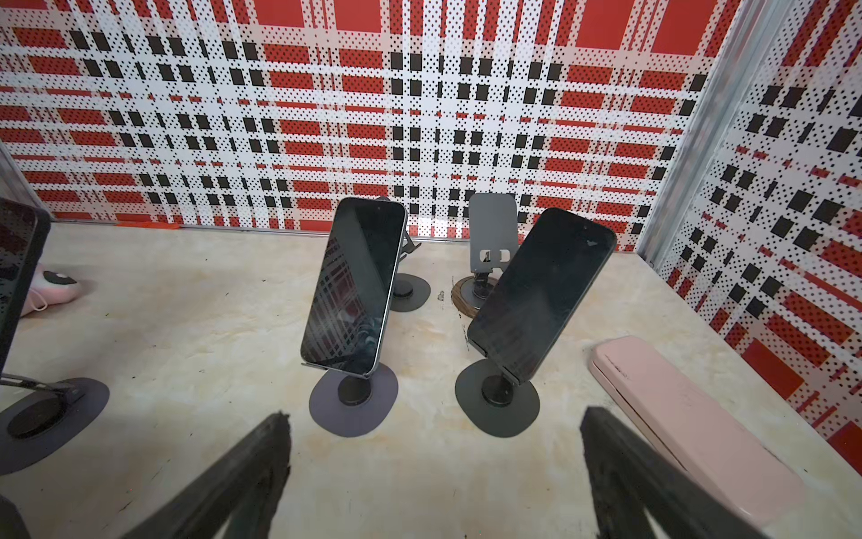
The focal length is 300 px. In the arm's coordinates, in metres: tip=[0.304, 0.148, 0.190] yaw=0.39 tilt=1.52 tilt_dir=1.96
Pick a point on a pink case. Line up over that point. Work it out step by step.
Pink case: at (690, 420)
Where the gripper would land: below the image
Error right in the image ≈ 0.234 m
Error up in the image ≈ 0.111 m
Image right, in the arm's axes = (cos(yaw), sin(yaw)) = (cos(0.39), sin(0.39)) = (0.925, 0.380)
Image up, in the arm's axes = (-sin(yaw), cos(yaw)) = (-0.380, 0.925)
Move = error right × image right + error up × image up = 0.234 × (0.925, 0.380) + 0.111 × (-0.380, 0.925) = (0.174, 0.192) m
Goal = tip + move = (0.304, 0.148) + (0.174, 0.192) = (0.478, 0.340) m
Distance to move = √(0.174² + 0.192²) = 0.259 m
Lined up before the move (within 0.02 m)? 0.259 ≥ 0.02, so no
